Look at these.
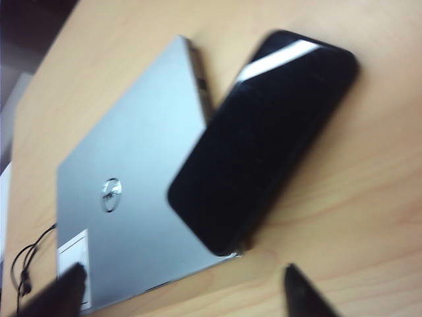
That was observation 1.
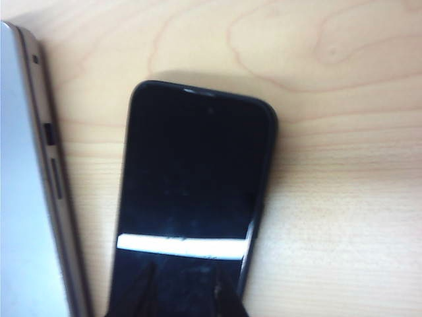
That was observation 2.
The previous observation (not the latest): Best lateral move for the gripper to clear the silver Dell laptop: right.
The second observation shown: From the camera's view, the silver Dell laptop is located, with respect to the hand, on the left.
